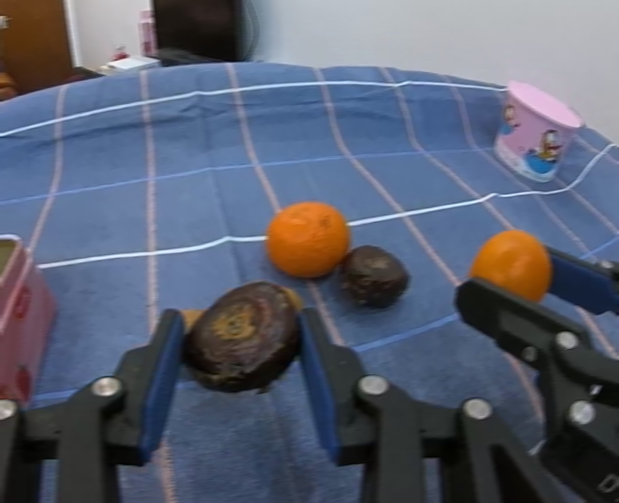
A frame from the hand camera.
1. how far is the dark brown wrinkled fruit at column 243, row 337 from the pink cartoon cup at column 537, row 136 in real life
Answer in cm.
about 37.4 cm
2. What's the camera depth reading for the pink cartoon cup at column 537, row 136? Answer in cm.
about 31.6 cm
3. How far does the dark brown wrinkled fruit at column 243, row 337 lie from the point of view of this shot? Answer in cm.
about 10.7 cm
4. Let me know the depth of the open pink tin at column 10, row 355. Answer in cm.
about 11.0 cm
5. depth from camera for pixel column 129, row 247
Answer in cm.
about 20.4 cm
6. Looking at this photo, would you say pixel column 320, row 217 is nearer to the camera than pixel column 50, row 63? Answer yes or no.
yes
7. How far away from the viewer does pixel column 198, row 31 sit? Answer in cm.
about 143.8 cm
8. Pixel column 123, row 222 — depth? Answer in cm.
about 22.1 cm
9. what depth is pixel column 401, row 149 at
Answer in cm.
about 35.0 cm
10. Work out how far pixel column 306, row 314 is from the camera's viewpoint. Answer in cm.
about 11.7 cm
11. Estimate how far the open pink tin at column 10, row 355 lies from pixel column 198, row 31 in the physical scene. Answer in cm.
about 178.1 cm
